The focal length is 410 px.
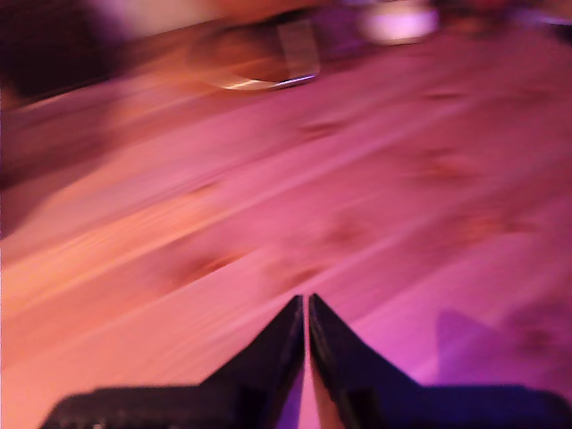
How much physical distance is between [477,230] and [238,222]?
205 millimetres

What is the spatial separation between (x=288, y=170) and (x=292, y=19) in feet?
0.90

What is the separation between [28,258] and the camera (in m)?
0.33

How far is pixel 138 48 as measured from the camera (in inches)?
22.56

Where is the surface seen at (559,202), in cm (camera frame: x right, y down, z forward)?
(24.7, -1.1, 36.8)

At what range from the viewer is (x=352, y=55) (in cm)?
55.2

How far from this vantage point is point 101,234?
0.35m

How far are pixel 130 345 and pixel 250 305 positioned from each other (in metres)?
0.09

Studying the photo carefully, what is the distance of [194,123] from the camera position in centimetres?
45.4

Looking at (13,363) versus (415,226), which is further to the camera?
(415,226)

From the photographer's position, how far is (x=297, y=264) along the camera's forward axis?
1.068ft

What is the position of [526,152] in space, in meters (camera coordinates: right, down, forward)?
(0.245, -0.063, 0.414)

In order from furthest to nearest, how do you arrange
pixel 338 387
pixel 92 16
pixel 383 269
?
pixel 92 16 > pixel 383 269 > pixel 338 387

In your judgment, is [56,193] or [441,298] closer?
[441,298]

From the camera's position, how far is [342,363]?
0.285 ft

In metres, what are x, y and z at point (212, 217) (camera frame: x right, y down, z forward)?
(-0.064, 0.003, 0.361)

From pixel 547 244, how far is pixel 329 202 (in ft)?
0.60

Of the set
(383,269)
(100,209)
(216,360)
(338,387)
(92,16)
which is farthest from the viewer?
(92,16)

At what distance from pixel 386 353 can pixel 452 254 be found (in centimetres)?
10.6

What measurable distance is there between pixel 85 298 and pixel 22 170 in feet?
0.60

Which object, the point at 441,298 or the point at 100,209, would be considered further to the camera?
the point at 100,209

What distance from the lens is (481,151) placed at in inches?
16.36

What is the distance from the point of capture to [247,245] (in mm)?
339
